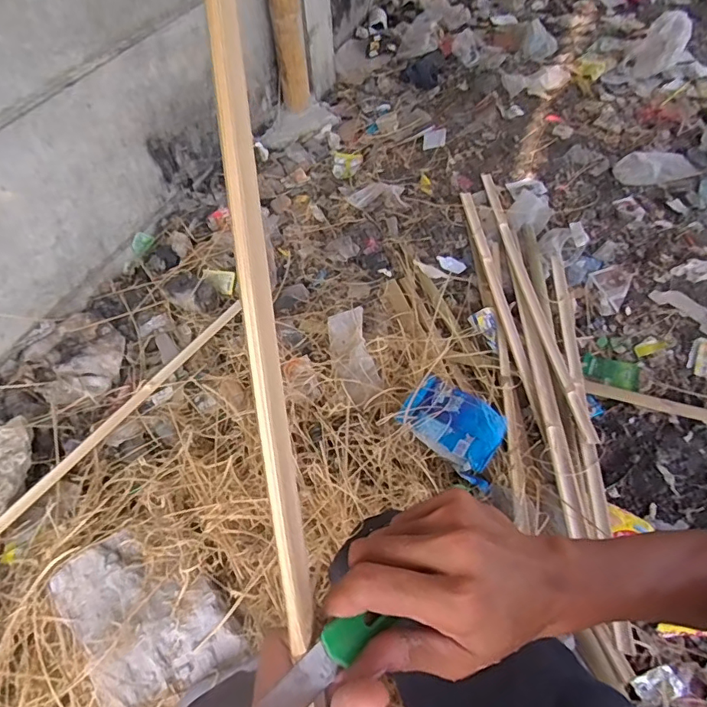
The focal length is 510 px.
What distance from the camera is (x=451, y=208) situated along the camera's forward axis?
1412 mm

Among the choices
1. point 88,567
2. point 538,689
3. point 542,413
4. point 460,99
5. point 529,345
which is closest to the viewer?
point 538,689

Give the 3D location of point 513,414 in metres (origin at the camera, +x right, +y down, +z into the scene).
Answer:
(0.311, 0.119, 0.993)

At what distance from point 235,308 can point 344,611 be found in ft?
3.507

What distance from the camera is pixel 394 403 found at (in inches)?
39.54

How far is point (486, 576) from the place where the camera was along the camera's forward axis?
25.5cm

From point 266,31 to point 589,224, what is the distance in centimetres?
110.9

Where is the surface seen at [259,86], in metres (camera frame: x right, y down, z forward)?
(-0.298, -0.845, 1.608)

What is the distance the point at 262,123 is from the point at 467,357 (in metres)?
1.144

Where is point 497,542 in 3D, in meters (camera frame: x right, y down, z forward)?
(0.079, 0.104, 0.280)

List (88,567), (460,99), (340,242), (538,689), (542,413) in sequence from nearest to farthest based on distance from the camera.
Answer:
(538,689) < (88,567) < (542,413) < (340,242) < (460,99)

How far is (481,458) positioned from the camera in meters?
0.894

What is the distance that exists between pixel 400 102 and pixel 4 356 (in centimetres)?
142.5

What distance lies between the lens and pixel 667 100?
1538 millimetres

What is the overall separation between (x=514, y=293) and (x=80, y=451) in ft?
3.267

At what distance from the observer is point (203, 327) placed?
120.3 cm

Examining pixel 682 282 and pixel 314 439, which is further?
pixel 682 282

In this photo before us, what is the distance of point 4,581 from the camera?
2.871ft

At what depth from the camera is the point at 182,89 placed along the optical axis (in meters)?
1.337

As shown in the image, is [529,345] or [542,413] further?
[529,345]

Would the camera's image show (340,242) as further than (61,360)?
Yes

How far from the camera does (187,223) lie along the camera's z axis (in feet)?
4.578

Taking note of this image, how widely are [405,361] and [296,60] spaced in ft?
3.621
